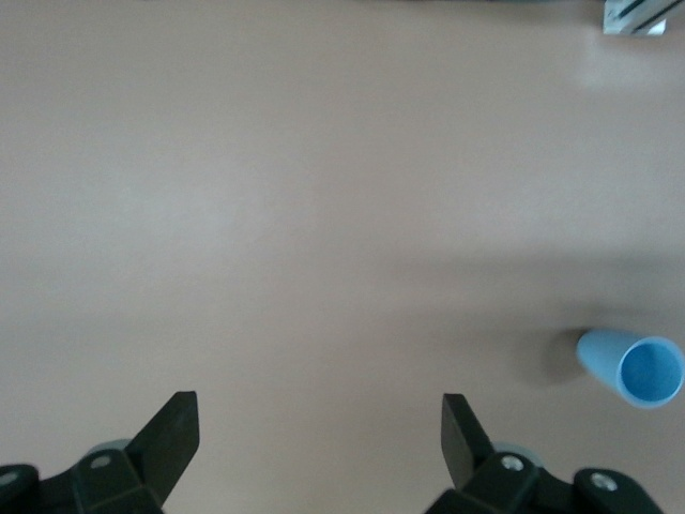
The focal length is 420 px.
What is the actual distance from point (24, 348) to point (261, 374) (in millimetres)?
321

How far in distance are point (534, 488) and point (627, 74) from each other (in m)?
0.631

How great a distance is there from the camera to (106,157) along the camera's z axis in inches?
21.22

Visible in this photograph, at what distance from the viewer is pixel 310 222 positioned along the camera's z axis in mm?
549

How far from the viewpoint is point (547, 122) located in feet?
1.793

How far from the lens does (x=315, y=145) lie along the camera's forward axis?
54.3 centimetres

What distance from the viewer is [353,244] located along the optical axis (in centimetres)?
55.2

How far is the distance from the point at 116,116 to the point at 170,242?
178 millimetres

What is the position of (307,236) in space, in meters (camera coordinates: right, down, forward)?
(-0.050, -0.034, 0.550)

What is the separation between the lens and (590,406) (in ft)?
1.880

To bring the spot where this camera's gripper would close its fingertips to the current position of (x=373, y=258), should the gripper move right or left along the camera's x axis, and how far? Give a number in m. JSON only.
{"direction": "right", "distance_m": 0.046}

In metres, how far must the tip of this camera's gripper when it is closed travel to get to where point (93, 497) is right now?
0.088

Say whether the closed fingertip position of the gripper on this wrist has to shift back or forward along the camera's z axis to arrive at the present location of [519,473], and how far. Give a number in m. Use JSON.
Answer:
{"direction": "back", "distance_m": 0.064}

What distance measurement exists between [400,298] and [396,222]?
102 mm

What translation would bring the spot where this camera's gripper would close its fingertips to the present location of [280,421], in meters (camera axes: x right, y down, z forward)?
(-0.079, 0.156, 0.402)

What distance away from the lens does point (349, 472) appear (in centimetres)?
57.3

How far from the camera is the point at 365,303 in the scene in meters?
0.558

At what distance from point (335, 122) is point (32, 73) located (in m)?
0.395

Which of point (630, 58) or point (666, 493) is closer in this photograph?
point (630, 58)

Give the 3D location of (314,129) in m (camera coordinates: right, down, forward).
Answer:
(-0.041, -0.173, 0.541)

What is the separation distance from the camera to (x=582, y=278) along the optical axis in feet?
1.841

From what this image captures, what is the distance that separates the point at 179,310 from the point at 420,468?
396 mm

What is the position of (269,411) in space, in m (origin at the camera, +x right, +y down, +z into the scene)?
(-0.105, 0.205, 0.565)

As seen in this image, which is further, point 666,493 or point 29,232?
point 666,493

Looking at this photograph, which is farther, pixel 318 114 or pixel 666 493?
pixel 666 493
